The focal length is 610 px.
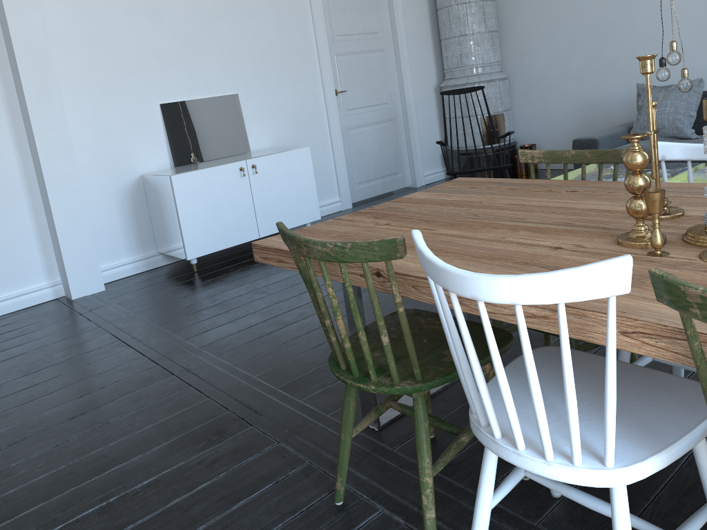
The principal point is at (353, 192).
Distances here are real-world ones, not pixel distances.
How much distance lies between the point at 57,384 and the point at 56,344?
0.60 m

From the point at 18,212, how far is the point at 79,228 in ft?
1.31

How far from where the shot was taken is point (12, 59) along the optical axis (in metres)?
3.96

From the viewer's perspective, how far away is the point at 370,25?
6.13 meters

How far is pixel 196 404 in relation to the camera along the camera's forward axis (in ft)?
7.97

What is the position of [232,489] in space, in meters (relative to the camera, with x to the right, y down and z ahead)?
(-0.37, 0.91, 1.86)

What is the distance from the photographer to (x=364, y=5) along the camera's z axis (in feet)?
19.9

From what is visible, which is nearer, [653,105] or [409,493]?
[653,105]

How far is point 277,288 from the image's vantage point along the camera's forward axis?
378 cm

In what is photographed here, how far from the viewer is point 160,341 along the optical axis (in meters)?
3.16

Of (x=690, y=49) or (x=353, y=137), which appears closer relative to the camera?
(x=690, y=49)

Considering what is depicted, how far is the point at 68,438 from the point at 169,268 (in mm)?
2381

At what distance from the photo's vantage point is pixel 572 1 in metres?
5.88

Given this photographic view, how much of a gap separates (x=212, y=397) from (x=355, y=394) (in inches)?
40.1

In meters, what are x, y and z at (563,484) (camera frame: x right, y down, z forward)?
(0.47, 0.66, 1.36)

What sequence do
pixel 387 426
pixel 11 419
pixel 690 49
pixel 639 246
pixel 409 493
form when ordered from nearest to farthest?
1. pixel 639 246
2. pixel 409 493
3. pixel 387 426
4. pixel 11 419
5. pixel 690 49

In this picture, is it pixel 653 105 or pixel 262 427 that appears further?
pixel 262 427

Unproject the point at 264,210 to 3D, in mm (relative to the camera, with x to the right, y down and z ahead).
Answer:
(-691, 141, 4697)

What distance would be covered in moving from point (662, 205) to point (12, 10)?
4018 millimetres

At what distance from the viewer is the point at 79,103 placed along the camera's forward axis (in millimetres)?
4339

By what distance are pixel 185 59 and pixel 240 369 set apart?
9.67ft

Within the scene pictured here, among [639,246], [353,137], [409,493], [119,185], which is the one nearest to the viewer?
[639,246]

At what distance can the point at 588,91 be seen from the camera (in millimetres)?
5962
